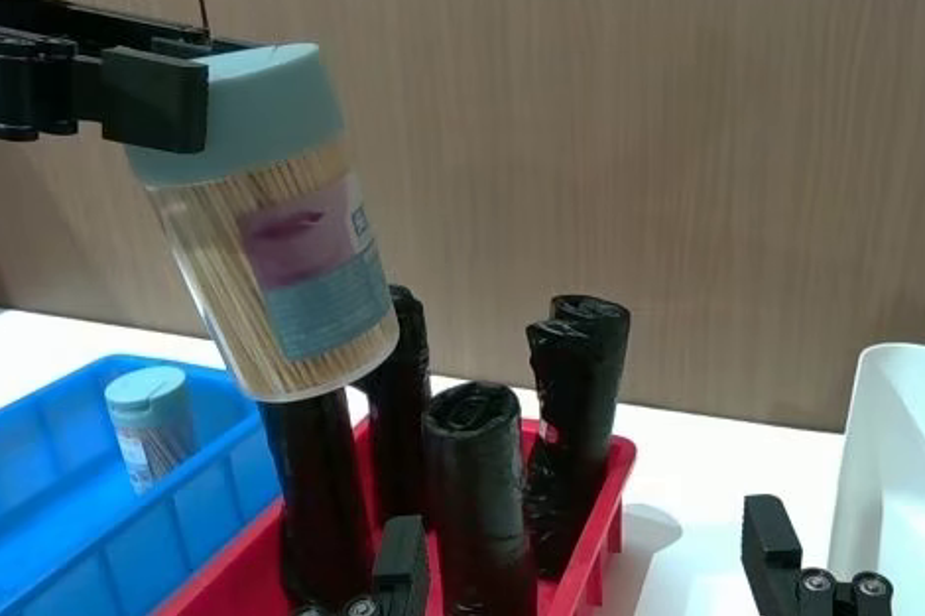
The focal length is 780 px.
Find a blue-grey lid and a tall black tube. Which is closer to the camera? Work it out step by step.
Blue-grey lid: at (270, 97), depth ~ 16.8 cm
Tall black tube: at (473, 418), depth ~ 32.7 cm
Depths: 16.8 < 32.7
Closer: blue-grey lid
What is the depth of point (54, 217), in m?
0.79
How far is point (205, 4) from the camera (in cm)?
65.0
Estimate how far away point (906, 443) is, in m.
0.50
